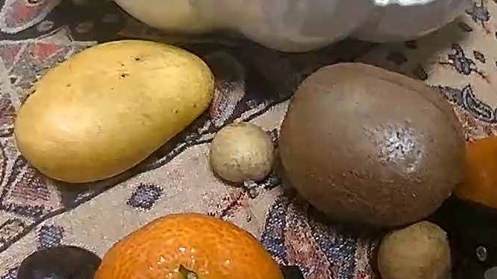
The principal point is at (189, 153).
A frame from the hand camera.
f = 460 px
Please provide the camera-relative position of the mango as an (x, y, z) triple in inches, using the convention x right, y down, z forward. (-0.9, -0.7, 5.9)
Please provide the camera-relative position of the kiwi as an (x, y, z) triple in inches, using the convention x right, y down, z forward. (2.1, -0.2, 4.9)
